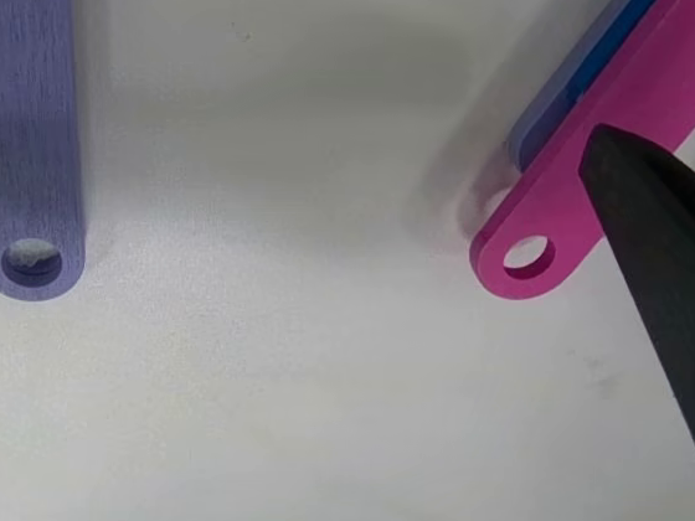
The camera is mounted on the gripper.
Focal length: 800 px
**Question:** Could you check which is nearer to the camera, pixel (468, 324) or the short purple bar at (4, 19)?
**Answer:** Closer: the short purple bar at (4, 19)

**Question:** So how far is the short purple bar at (4, 19) from pixel (288, 66)?
**Answer:** Around 45 mm, point to point.

**Question:** please estimate depth for pixel (139, 257)
**Answer:** 141 mm or so.

**Question:** I need to know: is pixel (196, 344) over 400 mm from the camera? Answer yes or no.
**Answer:** no

